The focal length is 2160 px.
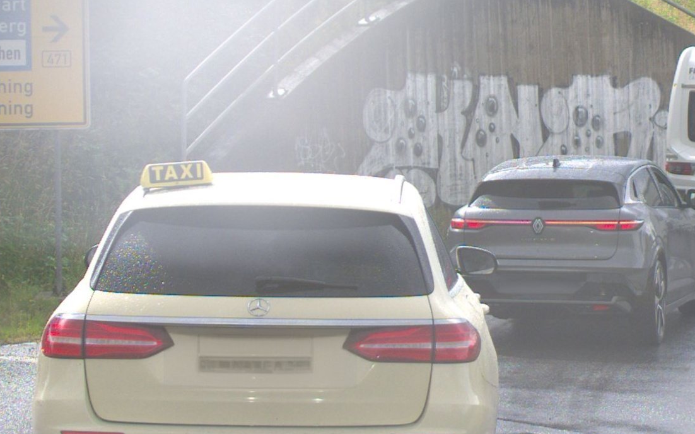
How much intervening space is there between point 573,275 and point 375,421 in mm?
9203

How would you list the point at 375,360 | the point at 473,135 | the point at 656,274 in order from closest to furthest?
the point at 375,360 → the point at 656,274 → the point at 473,135

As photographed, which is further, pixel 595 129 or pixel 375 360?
pixel 595 129

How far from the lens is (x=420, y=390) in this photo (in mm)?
7829

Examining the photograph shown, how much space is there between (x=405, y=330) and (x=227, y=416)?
711 mm

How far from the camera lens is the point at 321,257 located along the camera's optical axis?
25.8 ft

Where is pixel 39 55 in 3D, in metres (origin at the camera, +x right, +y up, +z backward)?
(-3.17, 1.66, -22.32)

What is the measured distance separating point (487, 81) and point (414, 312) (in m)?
22.2

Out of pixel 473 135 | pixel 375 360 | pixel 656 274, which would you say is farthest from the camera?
pixel 473 135

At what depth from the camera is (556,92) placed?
31.0 meters

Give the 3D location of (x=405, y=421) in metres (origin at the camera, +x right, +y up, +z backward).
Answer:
(0.21, -0.73, -7.82)

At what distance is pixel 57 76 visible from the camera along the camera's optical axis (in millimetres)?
22317

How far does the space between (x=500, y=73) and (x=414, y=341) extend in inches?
889

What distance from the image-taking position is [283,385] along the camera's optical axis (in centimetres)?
782

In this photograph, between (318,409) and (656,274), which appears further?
(656,274)

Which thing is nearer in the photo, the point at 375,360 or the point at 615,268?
the point at 375,360

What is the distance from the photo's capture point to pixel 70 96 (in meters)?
22.3

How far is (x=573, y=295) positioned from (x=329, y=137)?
35.8 ft

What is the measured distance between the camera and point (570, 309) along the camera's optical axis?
16.9 m

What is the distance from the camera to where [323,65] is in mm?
27719

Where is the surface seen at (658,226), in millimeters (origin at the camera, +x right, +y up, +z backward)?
(2463, -75, -17066)

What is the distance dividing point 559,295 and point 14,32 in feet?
25.8

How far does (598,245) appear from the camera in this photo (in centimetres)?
1686
